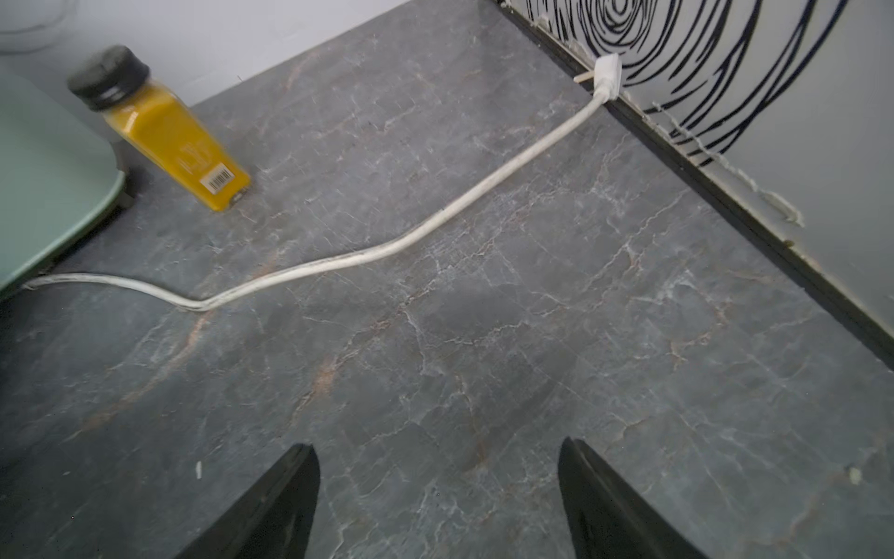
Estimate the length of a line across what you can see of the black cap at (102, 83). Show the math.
True span ≈ 4.1 cm
Edge pixels: (82, 100), (135, 56)
Span in the image = sqrt((135 - 82)^2 + (100 - 56)^2) = 69 px
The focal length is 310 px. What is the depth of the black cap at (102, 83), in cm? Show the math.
Depth = focal length * true span / span in the image = 310 * 4.1 / 69 = 18.4 cm
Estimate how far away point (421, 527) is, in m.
0.15
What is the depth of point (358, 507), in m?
0.16
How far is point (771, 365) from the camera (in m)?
0.15
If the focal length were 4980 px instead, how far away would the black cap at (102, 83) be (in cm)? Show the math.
Depth = focal length * true span / span in the image = 4980 * 4.1 / 69 = 295.9 cm
